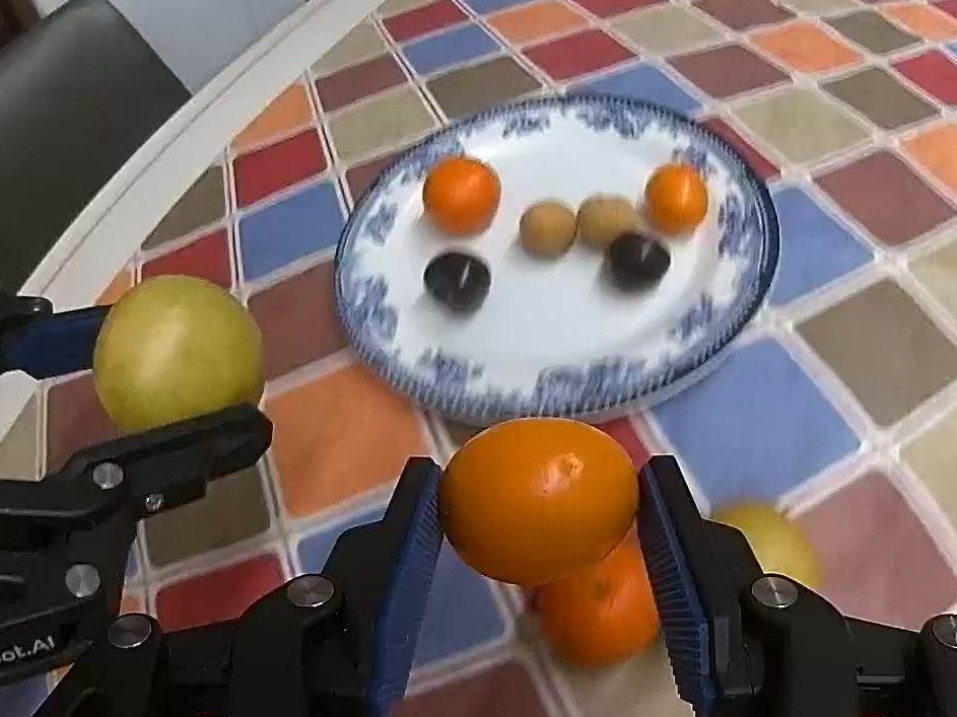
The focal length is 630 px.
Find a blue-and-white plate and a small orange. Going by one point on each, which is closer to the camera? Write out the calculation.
Blue-and-white plate: pixel (556, 342), depth ≈ 26.9 cm
Small orange: pixel (460, 187), depth ≈ 29.8 cm
Compare the depths: 26.9 < 29.8
Answer: blue-and-white plate
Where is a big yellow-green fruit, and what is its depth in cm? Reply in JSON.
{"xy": [178, 346], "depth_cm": 13.0}
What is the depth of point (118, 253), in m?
0.369
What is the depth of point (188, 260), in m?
0.348
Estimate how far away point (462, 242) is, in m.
0.315
